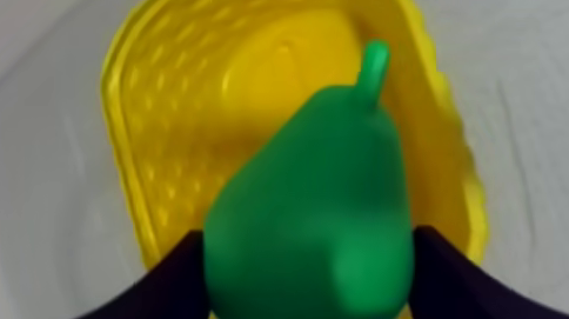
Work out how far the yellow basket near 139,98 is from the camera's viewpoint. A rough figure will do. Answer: approximately 0.30 m
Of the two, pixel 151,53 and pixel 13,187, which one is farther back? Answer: pixel 13,187
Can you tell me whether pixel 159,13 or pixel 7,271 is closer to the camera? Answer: pixel 159,13
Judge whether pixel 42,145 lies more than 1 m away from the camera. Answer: no
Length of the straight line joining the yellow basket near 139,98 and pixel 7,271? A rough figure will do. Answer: approximately 0.36 m
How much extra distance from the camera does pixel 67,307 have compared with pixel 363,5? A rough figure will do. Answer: approximately 0.15 m
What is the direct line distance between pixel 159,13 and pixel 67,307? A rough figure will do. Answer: approximately 0.34 m
